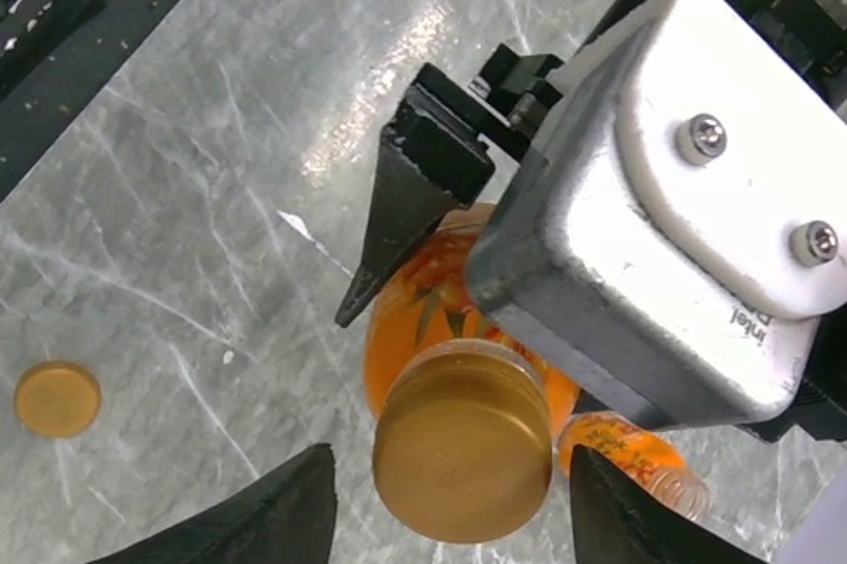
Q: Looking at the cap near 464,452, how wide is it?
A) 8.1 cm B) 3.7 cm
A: B
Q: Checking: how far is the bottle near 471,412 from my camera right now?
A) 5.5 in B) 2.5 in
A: A
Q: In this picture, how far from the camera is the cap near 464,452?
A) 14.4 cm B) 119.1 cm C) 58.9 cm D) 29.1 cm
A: A
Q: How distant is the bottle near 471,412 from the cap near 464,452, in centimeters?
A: 1.0 cm
